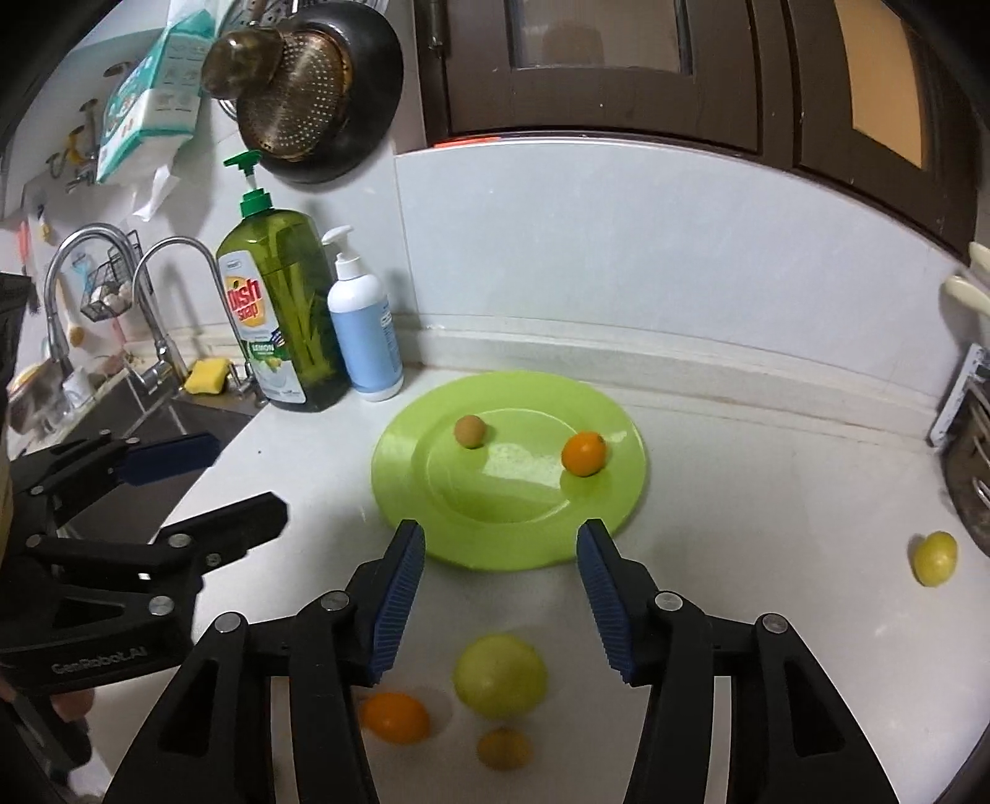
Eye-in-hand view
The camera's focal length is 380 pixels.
- For an arm entering from the left edge of the camera's view, which of the yellow sponge or the yellow fruit at (503,749) is first in line?
= the yellow sponge
- Reading the image line by line, starting at the top like a page of text, which of the yellow sponge or the yellow fruit at (503,749) comes later?
= the yellow fruit
- Which direction, left or right from the camera's perspective, does the yellow sponge travel if someone pushes it directly toward the yellow fruit at (503,749)?
= right
- Would lifting the dish soap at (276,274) straight up in the picture leave it on the right side of the image?
= no
- In a top-bottom mirrored copy of this photo, which side shows the dish soap, right or left?
= left
